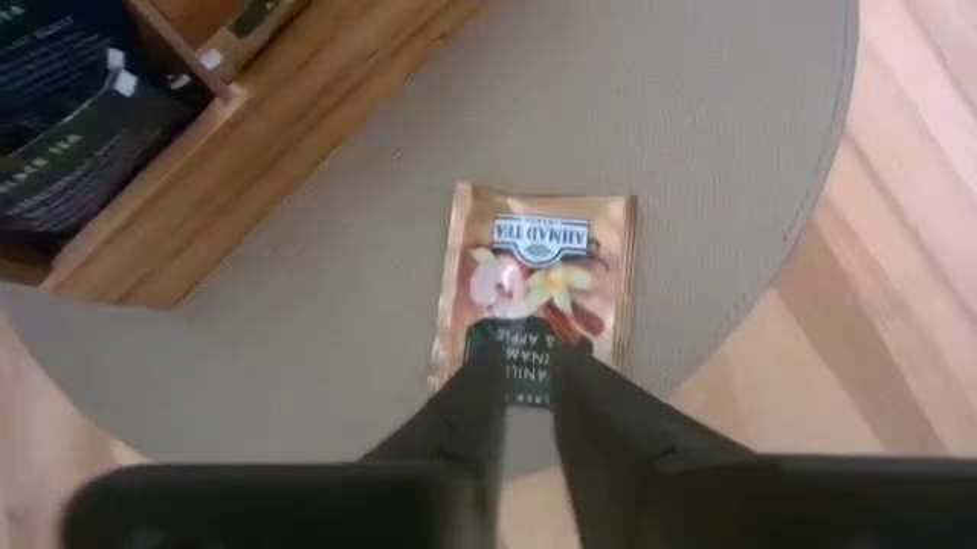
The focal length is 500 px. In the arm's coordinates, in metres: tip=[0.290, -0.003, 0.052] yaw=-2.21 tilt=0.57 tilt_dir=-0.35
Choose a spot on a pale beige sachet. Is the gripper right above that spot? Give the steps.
Pale beige sachet: at (532, 290)
Where the gripper would land: (548, 364)
Error right in the image ≈ -0.005 m
Error up in the image ≈ 0.025 m
Image right, in the arm's axes = (cos(yaw), sin(yaw)) = (cos(-2.21), sin(-2.21)) = (-0.597, -0.803)
Image up, in the arm's axes = (-sin(yaw), cos(yaw)) = (0.803, -0.597)
Move = error right × image right + error up × image up = -0.005 × (-0.597, -0.803) + 0.025 × (0.803, -0.597) = (0.023, -0.011) m
Target = tip + move = (0.290, -0.003) + (0.023, -0.011) = (0.313, -0.014) m
Length of the move = √(0.023² + (-0.011)²) = 0.025 m
Lined up (within 0.02 m)? 0.025 ≥ 0.02, so no
